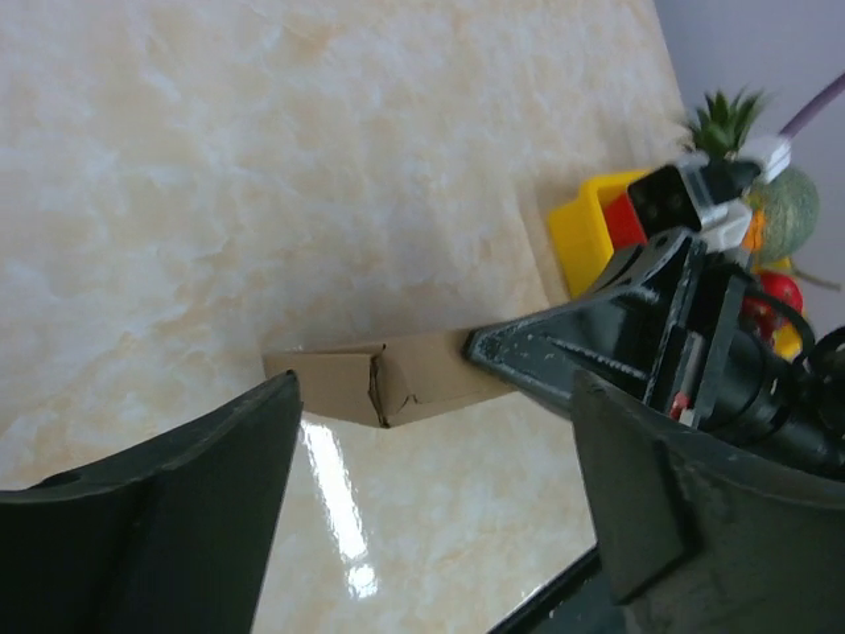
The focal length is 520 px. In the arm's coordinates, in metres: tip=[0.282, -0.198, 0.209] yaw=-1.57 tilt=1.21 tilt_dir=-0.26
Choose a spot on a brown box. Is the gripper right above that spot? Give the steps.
Brown box: at (403, 379)
Where the gripper would land: (248, 419)
Offset right in the picture: about 0.022 m
Offset up in the picture: about 0.009 m
Picture right, in the arm's axes = (cos(yaw), sin(yaw)) = (cos(-1.57), sin(-1.57)) = (0.001, -1.000)
Picture up, in the arm's axes = (-sin(yaw), cos(yaw)) = (1.000, 0.001)
Move = offset right * picture right + offset up * picture up = 0.022 * (0.001, -1.000) + 0.009 * (1.000, 0.001) = (0.009, -0.022) m
Goal = tip + move = (0.282, -0.198) + (0.009, -0.022) = (0.291, -0.220) m
Length of the move = sqrt(0.009^2 + (-0.022)^2) = 0.024 m
Lined up (within 0.02 m)? 0.024 >= 0.02, so no
